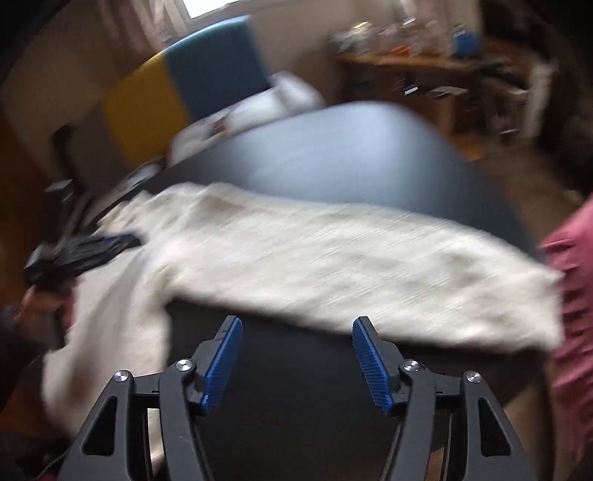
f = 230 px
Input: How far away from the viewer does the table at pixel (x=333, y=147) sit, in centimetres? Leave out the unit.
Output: 30.1
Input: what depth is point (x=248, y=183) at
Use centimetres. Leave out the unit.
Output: 30.1
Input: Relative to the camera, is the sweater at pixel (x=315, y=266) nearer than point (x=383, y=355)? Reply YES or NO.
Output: NO
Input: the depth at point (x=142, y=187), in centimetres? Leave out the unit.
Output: 42.6
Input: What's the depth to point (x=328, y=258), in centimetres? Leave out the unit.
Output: 19.8
